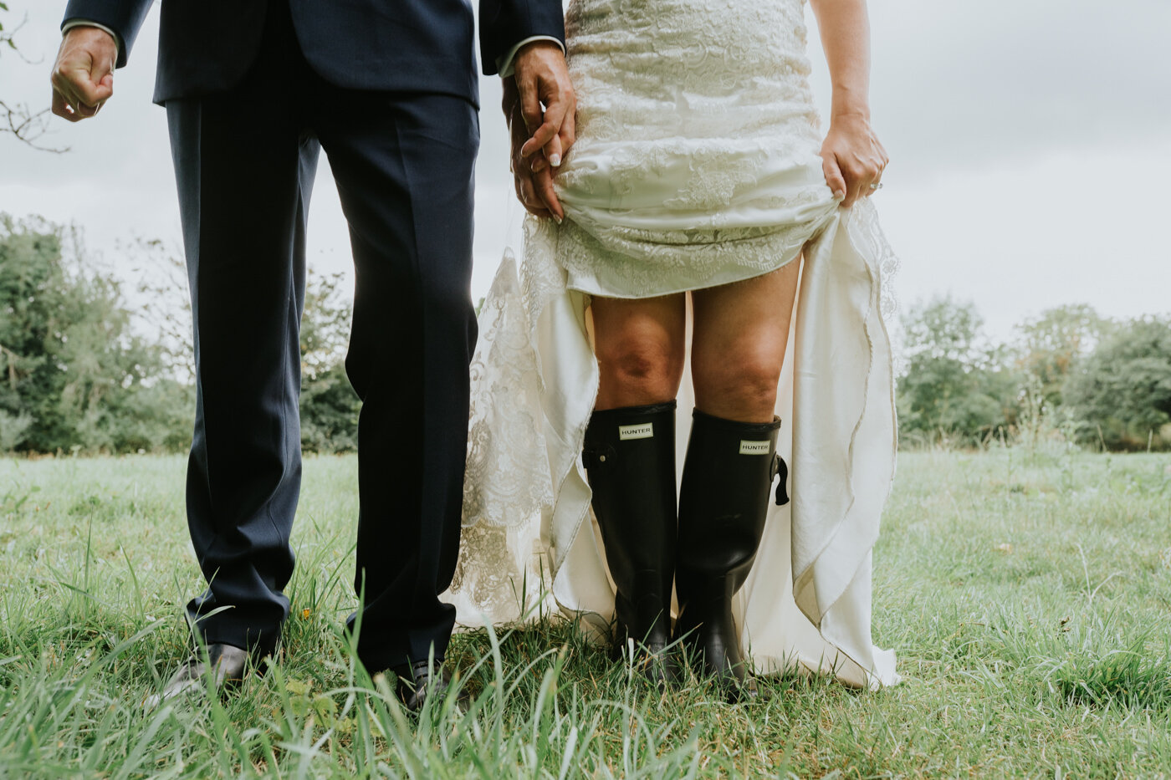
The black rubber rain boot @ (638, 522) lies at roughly 1.5 meters from the camera.
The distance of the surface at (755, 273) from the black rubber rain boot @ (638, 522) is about 0.4 meters.
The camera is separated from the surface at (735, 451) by 1.5 meters.
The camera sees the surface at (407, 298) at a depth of 1.3 meters.
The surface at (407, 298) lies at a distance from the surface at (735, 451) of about 0.5 meters.
